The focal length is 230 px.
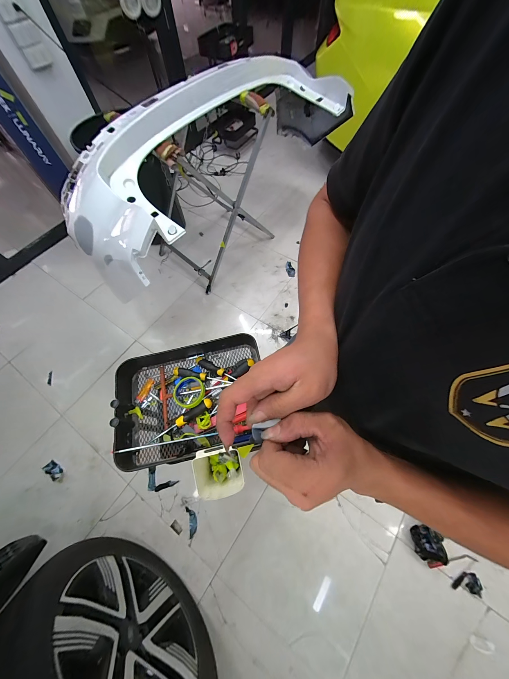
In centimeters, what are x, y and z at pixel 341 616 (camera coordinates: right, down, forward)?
(37.7, 119.8, 99.9)

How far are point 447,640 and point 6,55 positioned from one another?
3.571 metres

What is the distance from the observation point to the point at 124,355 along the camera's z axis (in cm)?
143.2

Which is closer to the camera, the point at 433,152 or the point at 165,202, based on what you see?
the point at 433,152

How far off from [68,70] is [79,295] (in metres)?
1.402

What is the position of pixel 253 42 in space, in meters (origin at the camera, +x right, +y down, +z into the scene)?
(-0.004, -2.124, 1.654)

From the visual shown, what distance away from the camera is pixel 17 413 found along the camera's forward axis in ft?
5.073

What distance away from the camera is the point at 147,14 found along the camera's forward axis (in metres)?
1.529

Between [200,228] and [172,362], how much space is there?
5.449 feet

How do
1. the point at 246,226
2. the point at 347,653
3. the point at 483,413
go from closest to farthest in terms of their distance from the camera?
the point at 483,413
the point at 347,653
the point at 246,226

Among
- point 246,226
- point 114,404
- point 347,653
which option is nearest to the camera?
point 114,404

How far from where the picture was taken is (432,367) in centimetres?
17.7

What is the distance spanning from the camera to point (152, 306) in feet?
5.688

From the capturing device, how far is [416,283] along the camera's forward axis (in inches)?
6.93

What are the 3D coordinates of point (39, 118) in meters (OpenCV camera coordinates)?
(-1.390, -1.429, 1.497)

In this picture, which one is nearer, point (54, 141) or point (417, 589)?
point (417, 589)

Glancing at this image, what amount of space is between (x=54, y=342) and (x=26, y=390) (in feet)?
1.353

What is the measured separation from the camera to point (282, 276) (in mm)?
1767

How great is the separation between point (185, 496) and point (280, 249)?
1.775 meters

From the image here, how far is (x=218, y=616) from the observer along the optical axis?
989 mm

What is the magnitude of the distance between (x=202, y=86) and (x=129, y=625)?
214.3cm

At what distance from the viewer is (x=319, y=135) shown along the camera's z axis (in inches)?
66.37

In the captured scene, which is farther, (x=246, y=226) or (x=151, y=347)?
(x=246, y=226)
